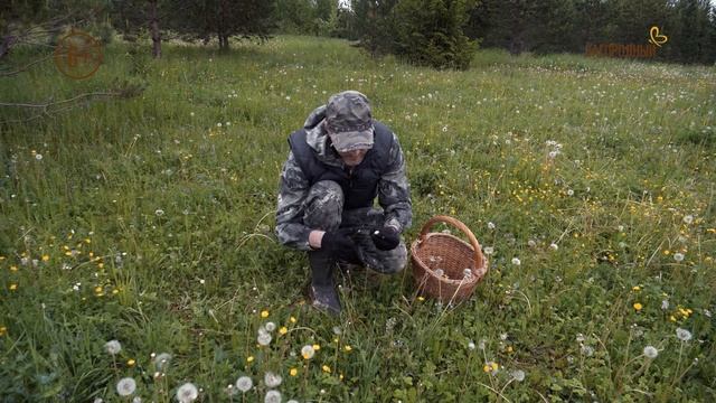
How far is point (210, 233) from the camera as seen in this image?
3570mm

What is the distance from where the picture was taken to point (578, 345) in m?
2.74

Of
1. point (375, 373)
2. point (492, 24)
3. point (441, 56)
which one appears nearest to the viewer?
point (375, 373)

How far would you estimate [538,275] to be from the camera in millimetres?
3316

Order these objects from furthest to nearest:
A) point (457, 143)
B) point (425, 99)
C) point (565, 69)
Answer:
point (565, 69)
point (425, 99)
point (457, 143)

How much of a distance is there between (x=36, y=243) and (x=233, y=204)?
146 centimetres

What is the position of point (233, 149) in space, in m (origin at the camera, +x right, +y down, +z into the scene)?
(-1.39, -0.58, 5.02)

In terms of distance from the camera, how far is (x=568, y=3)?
885 inches

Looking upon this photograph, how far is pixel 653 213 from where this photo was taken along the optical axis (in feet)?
13.2

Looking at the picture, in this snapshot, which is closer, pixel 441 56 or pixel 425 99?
pixel 425 99

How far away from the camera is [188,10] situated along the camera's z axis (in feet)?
35.9

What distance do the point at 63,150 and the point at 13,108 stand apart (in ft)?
4.81

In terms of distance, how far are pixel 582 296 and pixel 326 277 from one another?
180cm

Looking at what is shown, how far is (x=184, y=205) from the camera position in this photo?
3.91 m

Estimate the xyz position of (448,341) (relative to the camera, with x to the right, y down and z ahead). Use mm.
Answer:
(552, 860, 2750)

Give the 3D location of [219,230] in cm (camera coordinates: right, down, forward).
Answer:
(-111, 23, 361)

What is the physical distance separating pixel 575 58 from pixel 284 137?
18.1 m

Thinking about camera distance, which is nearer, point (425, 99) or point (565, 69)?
point (425, 99)

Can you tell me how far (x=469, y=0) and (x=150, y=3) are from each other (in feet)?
26.6

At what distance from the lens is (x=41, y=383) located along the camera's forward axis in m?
2.10

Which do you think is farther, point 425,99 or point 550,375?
point 425,99

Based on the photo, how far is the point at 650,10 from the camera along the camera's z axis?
26125 millimetres

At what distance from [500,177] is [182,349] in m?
3.48
